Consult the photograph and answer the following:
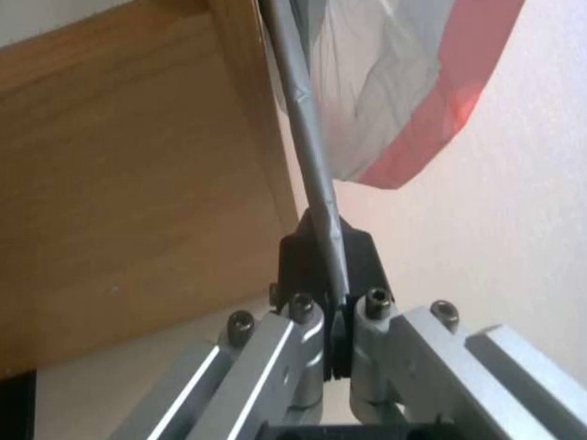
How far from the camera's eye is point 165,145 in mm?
134

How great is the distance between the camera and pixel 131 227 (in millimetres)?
184

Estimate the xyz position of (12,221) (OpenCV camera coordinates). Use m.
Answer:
(-0.144, 0.001, 0.153)

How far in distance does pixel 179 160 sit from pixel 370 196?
0.313m

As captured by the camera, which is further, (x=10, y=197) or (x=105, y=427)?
(x=105, y=427)

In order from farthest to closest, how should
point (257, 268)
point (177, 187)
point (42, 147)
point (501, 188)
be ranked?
point (501, 188)
point (257, 268)
point (177, 187)
point (42, 147)

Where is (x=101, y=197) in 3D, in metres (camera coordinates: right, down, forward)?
(-0.099, -0.009, 0.154)

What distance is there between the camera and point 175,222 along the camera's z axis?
191mm

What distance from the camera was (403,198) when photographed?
0.408 metres

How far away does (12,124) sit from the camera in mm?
109

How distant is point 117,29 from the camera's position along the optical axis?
9.6 centimetres

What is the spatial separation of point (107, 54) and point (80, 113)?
2.7 cm

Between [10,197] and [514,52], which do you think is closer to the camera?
[10,197]

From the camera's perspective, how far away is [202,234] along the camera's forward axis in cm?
21.5

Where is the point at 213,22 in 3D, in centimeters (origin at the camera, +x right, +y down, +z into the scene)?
(-2.6, -4.8, 9.7)

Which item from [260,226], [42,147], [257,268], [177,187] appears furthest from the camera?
[257,268]

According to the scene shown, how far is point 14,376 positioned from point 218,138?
0.467 metres

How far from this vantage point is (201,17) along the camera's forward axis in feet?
0.311

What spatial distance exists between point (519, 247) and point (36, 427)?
64.7 cm

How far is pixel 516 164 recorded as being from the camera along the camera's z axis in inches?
15.84

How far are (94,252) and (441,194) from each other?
0.391 meters

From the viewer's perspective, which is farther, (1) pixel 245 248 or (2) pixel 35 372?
(2) pixel 35 372

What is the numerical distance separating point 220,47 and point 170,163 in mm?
58
